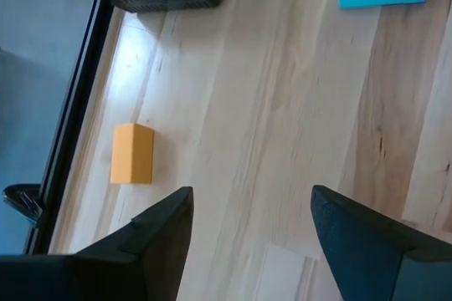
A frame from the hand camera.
[request] Give the lateral move that would center the gripper on the orange block near 132,154. Use m. Just the number. Count right as positive.
[reply] -0.109
[request] Distance the end effector must still advance to come level with the orange block near 132,154? Use m. Just the number.
[reply] 0.155
